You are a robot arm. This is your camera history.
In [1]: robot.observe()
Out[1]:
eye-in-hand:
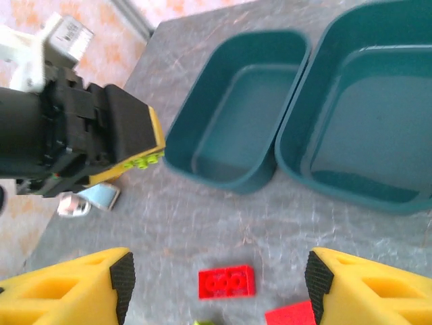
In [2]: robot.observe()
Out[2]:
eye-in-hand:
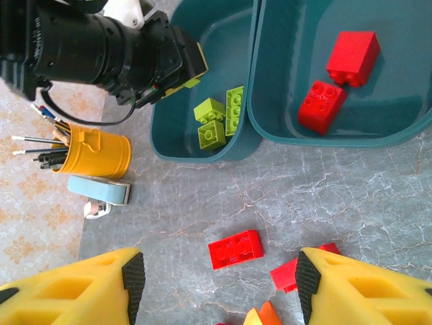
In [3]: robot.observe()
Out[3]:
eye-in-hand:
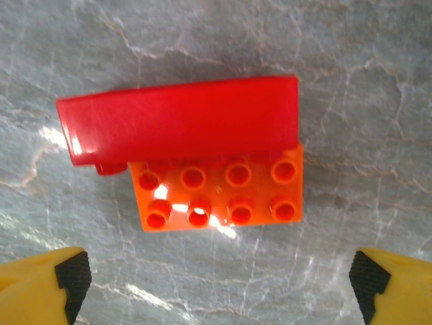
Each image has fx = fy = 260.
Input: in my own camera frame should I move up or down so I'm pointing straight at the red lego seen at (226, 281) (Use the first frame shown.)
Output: From the wrist cam's viewpoint, getting the tool on the red lego seen at (226, 281) means going down.
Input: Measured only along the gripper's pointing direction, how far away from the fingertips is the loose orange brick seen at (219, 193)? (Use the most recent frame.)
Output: The along-axis distance from the fingertips to the loose orange brick seen at (219, 193) works out to 1.4 centimetres.
